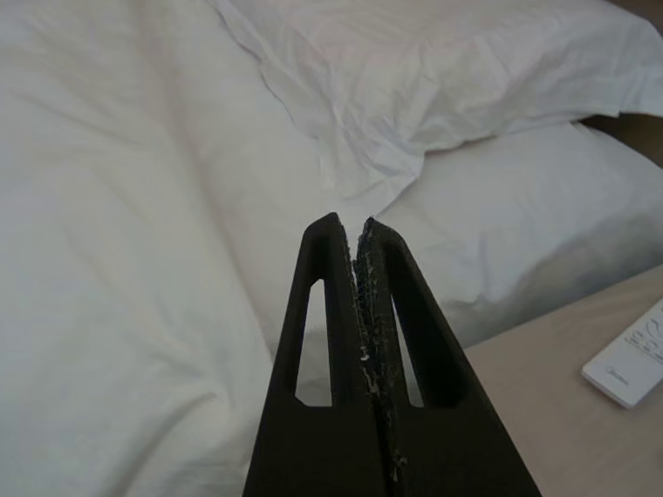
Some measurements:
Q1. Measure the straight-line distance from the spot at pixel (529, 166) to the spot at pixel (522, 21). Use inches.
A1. Roughly 6.7 in

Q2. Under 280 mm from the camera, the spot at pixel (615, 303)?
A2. No

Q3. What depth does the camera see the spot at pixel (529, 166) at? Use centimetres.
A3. Roughly 63.6 cm

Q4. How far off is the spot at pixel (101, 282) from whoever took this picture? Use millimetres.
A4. Roughly 445 mm

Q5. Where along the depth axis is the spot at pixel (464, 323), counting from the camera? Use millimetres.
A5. Roughly 572 mm

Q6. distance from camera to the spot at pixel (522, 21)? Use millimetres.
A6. Roughly 660 mm

